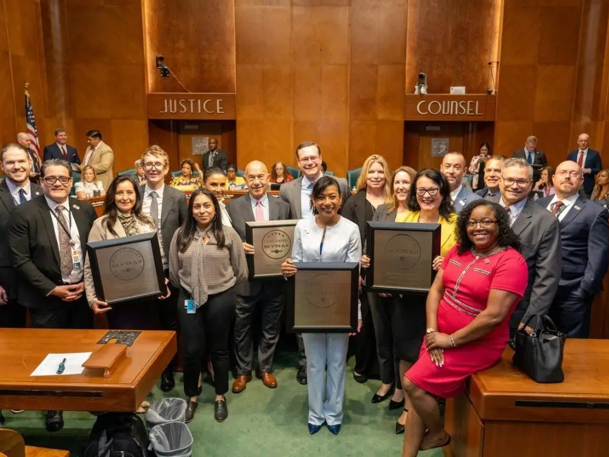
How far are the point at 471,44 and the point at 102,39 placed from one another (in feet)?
27.0

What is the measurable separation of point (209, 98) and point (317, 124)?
8.17 ft

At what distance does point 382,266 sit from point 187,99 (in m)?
9.17

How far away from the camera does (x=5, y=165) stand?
3379 mm

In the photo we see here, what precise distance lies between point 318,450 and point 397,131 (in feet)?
29.0

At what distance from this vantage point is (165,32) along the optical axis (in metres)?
11.6

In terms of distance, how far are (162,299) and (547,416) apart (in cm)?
259

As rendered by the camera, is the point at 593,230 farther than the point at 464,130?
No

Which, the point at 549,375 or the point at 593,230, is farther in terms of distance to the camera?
the point at 593,230

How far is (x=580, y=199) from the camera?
331cm

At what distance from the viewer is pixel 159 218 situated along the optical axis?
3710mm

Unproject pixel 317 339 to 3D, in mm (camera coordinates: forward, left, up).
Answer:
(3123, -81, -698)

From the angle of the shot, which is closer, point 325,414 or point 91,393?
point 91,393

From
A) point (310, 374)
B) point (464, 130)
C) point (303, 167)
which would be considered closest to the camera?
point (310, 374)

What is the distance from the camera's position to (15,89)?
952cm

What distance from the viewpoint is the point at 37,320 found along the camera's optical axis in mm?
3283

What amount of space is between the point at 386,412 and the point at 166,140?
9711 millimetres

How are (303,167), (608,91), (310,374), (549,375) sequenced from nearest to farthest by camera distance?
1. (549,375)
2. (310,374)
3. (303,167)
4. (608,91)

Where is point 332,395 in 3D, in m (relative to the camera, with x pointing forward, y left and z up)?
(3.22, -0.18, -1.08)

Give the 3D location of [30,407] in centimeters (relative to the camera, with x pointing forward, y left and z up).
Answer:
(239, 132, -86)

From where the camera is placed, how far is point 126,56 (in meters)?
10.9

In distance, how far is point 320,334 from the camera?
312cm

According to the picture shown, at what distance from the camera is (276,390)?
12.5 feet
